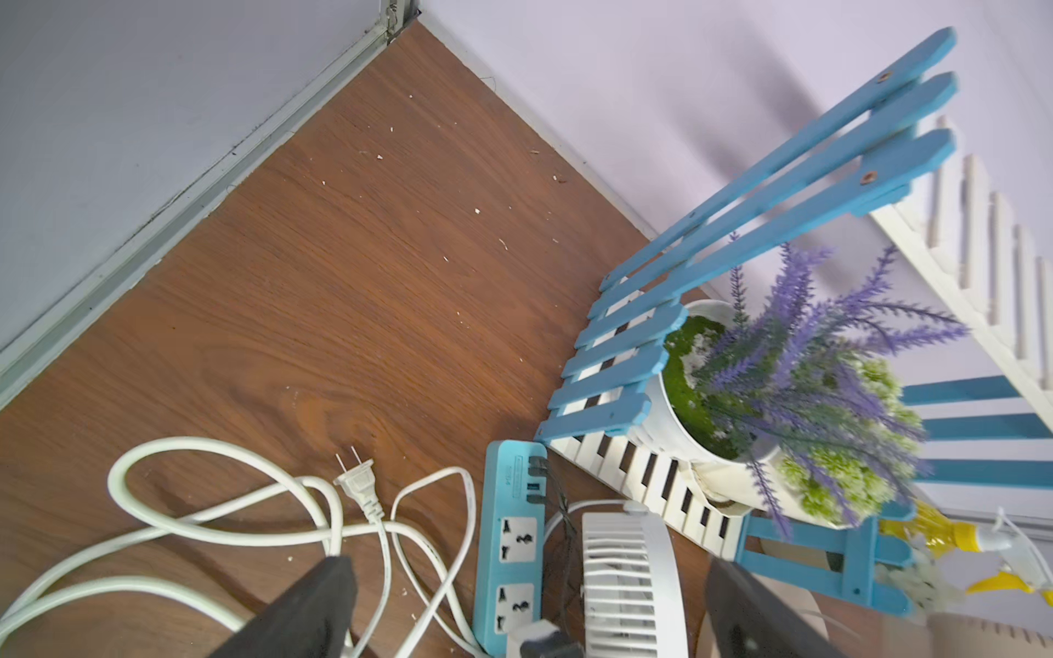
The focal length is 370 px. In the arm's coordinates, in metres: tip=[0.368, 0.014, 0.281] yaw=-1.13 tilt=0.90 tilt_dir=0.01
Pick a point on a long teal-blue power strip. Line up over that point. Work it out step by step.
Long teal-blue power strip: at (512, 546)
Going straight down, the gripper lands at: (383, 497)
Error right in the picture ≈ 0.103 m
Error up in the picture ≈ -0.037 m
Picture right, in the arm's axes = (cos(yaw), sin(yaw)) = (cos(-1.13), sin(-1.13)) = (0.427, -0.904)
Picture up, in the arm's axes = (-sin(yaw), cos(yaw)) = (0.904, 0.427)
Move = error right × picture right + error up × picture up = 0.103 × (0.427, -0.904) + (-0.037) × (0.904, 0.427) = (0.011, -0.109) m
Target = tip + move = (0.368, 0.014) + (0.011, -0.109) = (0.379, -0.095) m
Distance to move = √(0.011² + (-0.109)²) = 0.110 m
Lined up already (within 0.02 m)? 0.110 ≥ 0.02, so no
